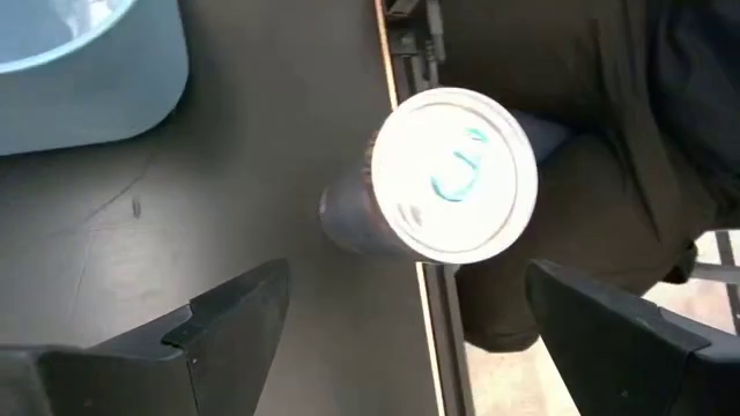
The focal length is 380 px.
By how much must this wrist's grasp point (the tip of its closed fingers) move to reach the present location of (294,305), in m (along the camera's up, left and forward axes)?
(-0.035, 0.056, 0.105)

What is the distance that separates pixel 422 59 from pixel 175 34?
146 millimetres

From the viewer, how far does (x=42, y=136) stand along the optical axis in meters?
0.147

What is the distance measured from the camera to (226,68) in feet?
0.719

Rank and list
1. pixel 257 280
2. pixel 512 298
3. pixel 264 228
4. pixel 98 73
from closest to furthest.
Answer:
pixel 257 280 → pixel 98 73 → pixel 264 228 → pixel 512 298

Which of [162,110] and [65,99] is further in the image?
[162,110]

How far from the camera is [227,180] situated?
21.3 cm

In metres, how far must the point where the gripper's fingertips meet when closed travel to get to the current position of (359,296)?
0.122

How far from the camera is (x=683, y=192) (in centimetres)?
48.2

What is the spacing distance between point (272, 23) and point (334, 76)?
0.049 meters

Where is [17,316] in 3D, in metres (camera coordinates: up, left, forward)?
(-0.051, 0.174, 0.181)

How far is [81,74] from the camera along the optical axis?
4.01 inches

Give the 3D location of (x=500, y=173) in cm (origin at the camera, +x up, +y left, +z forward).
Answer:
(1.1, -3.5, 10.4)

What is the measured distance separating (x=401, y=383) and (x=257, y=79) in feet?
0.666

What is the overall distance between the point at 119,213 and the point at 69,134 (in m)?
0.056

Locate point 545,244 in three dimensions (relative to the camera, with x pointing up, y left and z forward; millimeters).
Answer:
(-42, -217, 473)

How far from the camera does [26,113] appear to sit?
0.116m

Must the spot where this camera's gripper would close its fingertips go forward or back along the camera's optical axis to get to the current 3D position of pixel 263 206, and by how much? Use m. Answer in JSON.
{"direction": "forward", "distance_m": 0.107}

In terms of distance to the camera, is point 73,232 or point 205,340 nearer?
point 205,340

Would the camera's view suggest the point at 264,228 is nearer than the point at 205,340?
No

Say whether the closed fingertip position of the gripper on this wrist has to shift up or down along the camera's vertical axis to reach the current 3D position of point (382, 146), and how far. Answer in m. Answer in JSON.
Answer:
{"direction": "up", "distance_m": 0.036}

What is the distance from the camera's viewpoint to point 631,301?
77 mm

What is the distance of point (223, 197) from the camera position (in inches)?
8.35

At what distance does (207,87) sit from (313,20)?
7.9 centimetres

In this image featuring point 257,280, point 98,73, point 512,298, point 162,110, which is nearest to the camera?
point 257,280

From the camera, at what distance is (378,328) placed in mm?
226

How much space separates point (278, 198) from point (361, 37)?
11.8 cm
